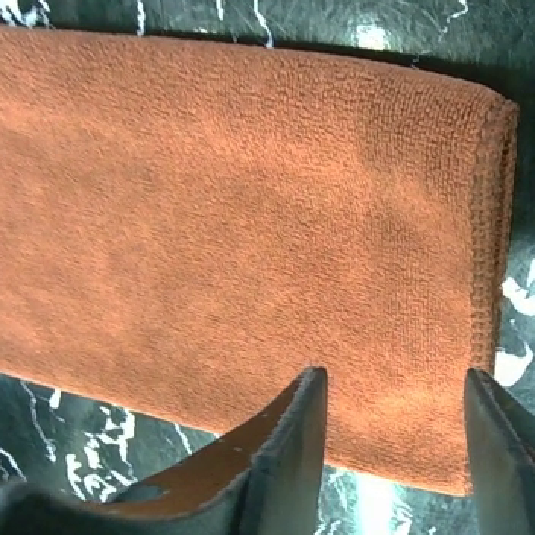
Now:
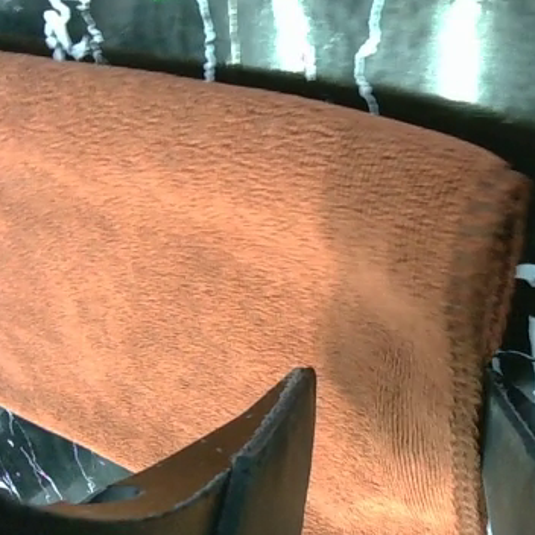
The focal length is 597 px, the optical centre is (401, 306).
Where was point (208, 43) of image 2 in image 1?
[139, 1]
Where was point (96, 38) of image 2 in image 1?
[45, 8]
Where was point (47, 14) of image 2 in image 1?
out of view
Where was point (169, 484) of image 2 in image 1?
on the gripper
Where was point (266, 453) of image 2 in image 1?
on the gripper
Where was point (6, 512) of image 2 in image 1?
on the gripper
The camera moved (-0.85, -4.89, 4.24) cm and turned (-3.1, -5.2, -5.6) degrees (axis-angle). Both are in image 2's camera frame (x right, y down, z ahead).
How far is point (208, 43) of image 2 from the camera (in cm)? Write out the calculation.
In image 1: (139, 1)
Lens distortion: small
Corrected for the turn = (139, 1) rotated by (3.1, 5.2, 5.6) degrees = (226, -52)
Disparity in y = -52 − 43 = -95 px
Pixels from centre = -52 − 306 = -358 px
Depth = (focal length × move down − pixels from centre × move ahead) ÷ disparity = (597 × (-4.89) − (-358) × 4.24) ÷ (-95) = (-2919.33 − (-1517.92)) ÷ (-95) = -1401.41 ÷ (-95) = 14.8 cm
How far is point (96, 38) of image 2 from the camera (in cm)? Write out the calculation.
In image 1: (45, 8)
Lens distortion: too large to triangulate
Depth ≈ 15.8 cm
